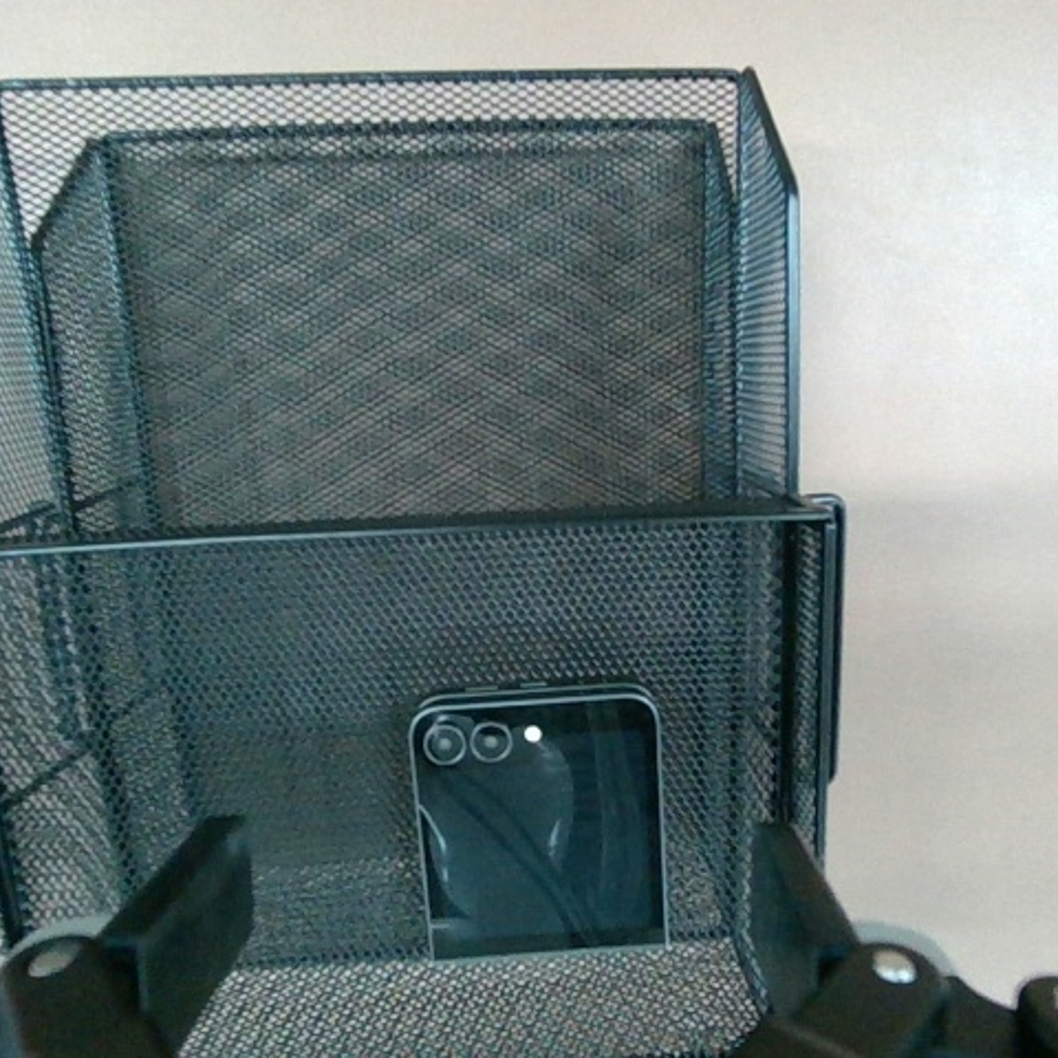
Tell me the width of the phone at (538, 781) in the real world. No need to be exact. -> About 7 cm
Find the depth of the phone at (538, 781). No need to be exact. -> About 25 cm
